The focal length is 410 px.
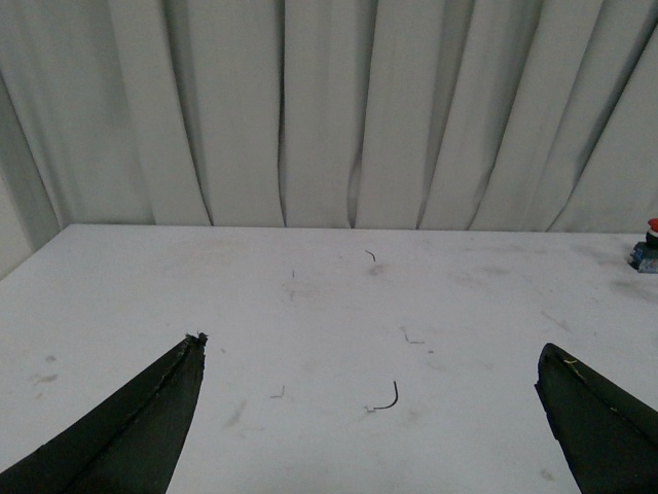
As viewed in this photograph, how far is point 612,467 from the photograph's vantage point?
0.254 feet

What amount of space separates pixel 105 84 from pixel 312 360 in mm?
458

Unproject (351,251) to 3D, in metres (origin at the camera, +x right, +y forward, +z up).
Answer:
(0.033, 0.637, 0.002)

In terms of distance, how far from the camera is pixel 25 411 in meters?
0.376

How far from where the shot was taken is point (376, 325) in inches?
19.40

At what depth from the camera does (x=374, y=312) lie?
1.686 feet

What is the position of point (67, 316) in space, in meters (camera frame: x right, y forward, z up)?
(-0.318, 0.493, -0.077)

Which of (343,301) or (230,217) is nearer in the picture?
(343,301)

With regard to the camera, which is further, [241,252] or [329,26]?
[241,252]

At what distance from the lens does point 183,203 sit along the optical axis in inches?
26.02

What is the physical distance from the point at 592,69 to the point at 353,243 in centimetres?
40.2

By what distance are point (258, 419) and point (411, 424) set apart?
14.1 centimetres

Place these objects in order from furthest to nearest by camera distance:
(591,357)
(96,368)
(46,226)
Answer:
(46,226) → (591,357) → (96,368)

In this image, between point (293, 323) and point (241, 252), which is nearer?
point (293, 323)

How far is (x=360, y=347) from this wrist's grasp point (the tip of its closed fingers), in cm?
37.0

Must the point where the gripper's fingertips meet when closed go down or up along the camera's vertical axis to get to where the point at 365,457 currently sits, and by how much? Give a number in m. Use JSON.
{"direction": "down", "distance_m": 0.152}

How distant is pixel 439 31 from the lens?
1.641 ft

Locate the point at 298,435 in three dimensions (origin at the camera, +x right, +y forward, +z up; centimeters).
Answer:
(-2.7, 36.2, -16.2)

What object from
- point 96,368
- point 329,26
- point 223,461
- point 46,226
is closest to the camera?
point 223,461

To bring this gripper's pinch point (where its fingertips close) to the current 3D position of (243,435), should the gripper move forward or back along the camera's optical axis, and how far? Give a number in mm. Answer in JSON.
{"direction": "forward", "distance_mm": 258}

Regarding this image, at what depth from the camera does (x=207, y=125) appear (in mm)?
577

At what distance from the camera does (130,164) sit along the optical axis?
625 mm

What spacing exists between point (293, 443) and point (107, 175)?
0.508 metres

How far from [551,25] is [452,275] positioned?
336 millimetres

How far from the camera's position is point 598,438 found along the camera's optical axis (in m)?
0.080

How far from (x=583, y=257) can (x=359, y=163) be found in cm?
38.2

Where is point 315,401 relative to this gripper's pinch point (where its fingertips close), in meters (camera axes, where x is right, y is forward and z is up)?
(-0.023, 0.293, -0.122)
